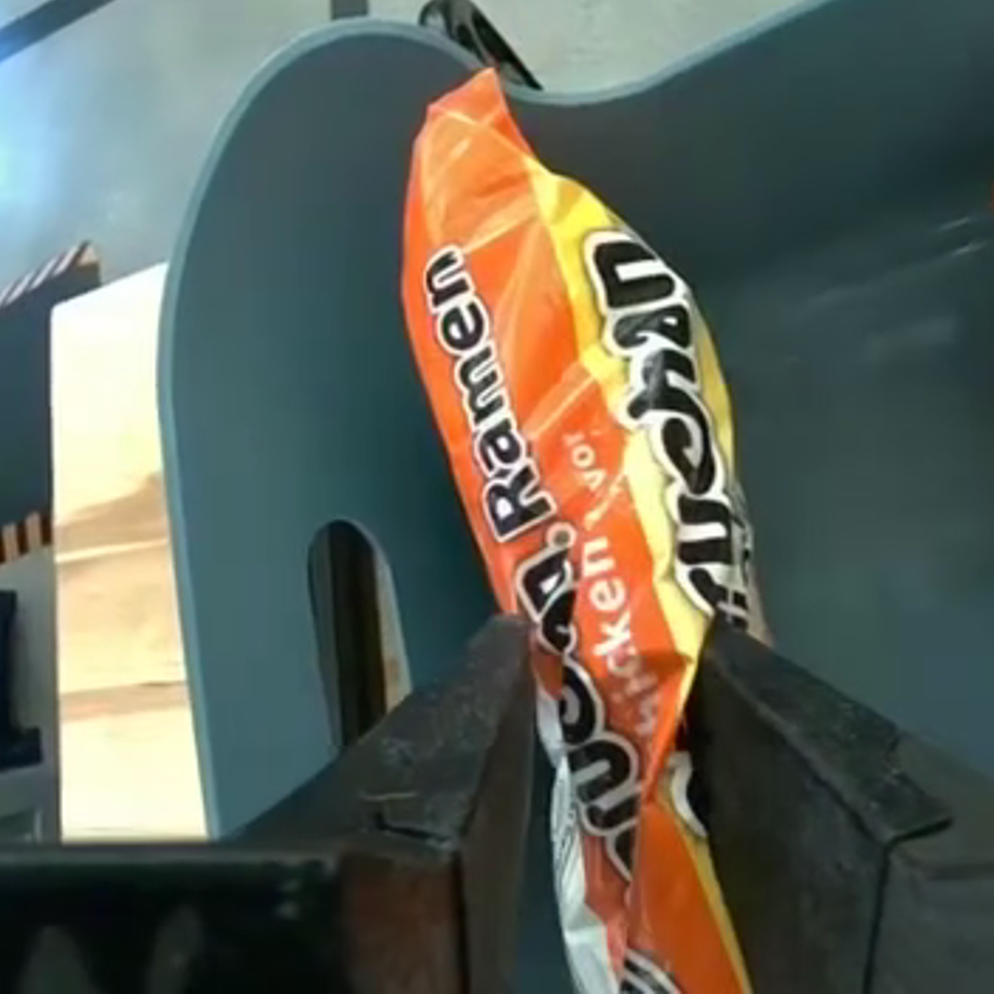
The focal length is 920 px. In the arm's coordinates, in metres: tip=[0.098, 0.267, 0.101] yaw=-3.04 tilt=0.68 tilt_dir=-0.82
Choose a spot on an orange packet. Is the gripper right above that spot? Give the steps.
Orange packet: pixel (585, 487)
Where the gripper would land: (609, 654)
Error right in the image: about 0.002 m
Error up in the image: about 0.018 m
Image right, in the arm's axes = (cos(yaw), sin(yaw)) = (cos(-3.04), sin(-3.04)) = (-0.995, -0.101)
Image up, in the arm's axes = (-sin(yaw), cos(yaw)) = (0.101, -0.995)
Move = error right * image right + error up * image up = 0.002 * (-0.995, -0.101) + 0.018 * (0.101, -0.995) = (0.000, -0.018) m
Goal = tip + move = (0.098, 0.267) + (0.000, -0.018) = (0.098, 0.249) m
Length of the move = sqrt(0.000^2 + (-0.018)^2) = 0.018 m
Lined up (within 0.02 m)? 0.018 < 0.02, so yes
